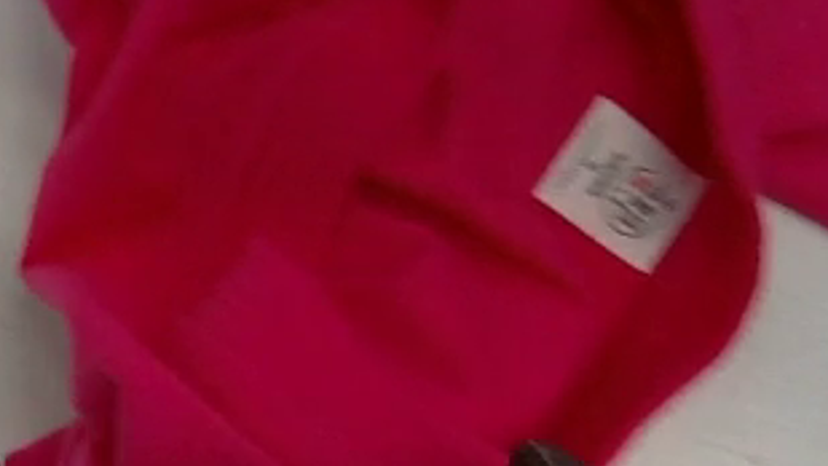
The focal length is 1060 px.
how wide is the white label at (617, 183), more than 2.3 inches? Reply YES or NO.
NO.
